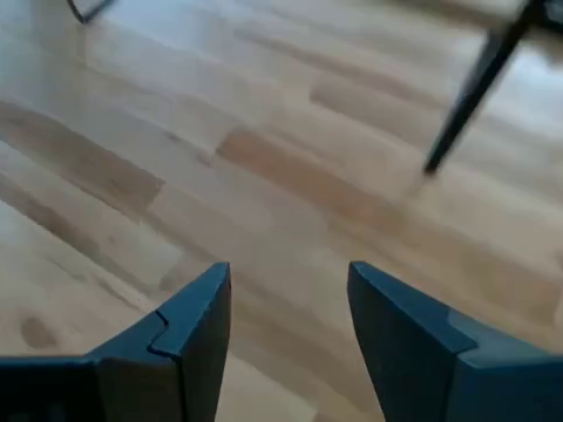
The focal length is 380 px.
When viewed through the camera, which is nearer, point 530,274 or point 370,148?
point 530,274

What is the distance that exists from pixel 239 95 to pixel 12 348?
0.284m

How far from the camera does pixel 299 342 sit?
0.271 meters

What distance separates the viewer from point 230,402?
9.99 inches

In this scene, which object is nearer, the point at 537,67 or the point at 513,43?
the point at 513,43

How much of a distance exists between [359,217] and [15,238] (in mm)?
287

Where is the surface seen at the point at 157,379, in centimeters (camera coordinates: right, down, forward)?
(-1.6, 2.1, 4.7)

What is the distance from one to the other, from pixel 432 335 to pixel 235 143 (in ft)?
0.970

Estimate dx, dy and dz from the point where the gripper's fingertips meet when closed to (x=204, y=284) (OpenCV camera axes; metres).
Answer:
(-0.022, -0.002, -0.023)

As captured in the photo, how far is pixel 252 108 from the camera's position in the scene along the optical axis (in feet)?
1.178

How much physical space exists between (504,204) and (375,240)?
0.111m

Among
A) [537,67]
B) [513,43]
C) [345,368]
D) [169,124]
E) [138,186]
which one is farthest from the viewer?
[537,67]

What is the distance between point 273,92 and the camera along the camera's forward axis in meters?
0.368

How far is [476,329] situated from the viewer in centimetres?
6.9

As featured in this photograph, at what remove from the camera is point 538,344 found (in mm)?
271

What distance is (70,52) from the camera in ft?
1.298

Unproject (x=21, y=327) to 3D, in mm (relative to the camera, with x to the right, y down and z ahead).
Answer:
(-197, 88, 274)

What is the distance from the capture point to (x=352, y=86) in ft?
1.212

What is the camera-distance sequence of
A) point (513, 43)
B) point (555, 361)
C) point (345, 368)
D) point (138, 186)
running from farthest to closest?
point (138, 186), point (345, 368), point (513, 43), point (555, 361)

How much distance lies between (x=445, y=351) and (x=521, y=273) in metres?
0.275

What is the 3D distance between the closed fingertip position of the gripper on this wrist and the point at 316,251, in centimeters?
19.2

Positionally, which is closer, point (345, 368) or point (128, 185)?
point (345, 368)

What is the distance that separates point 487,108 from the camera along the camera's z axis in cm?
35.7

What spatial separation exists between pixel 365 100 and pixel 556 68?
0.187 meters

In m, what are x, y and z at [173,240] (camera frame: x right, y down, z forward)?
(-0.088, 0.024, 0.303)

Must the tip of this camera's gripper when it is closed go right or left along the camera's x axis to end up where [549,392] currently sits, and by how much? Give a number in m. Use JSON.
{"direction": "right", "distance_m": 0.027}

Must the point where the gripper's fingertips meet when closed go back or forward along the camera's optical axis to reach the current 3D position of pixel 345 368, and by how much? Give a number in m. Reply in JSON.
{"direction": "forward", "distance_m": 0.154}
